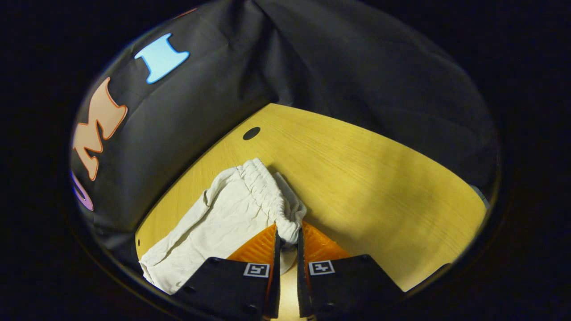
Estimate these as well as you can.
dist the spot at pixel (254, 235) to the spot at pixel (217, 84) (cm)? Close to 50 centimeters.
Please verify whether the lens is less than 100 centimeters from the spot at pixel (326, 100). yes
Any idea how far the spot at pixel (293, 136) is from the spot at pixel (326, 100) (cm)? Best guess: 46 centimeters.
